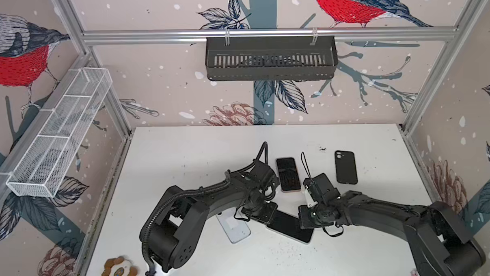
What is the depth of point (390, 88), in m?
1.14
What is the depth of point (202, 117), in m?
1.24
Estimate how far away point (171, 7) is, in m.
0.91
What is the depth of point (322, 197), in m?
0.76
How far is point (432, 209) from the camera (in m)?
0.52
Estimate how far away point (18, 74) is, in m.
0.73
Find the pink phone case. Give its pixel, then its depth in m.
(290, 178), 1.085 m
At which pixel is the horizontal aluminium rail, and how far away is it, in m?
(274, 33), 0.972 m
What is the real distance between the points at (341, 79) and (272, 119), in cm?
31.9
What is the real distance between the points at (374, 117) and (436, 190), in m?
0.36
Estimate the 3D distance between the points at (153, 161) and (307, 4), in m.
0.78
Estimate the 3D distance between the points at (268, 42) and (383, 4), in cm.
36.6
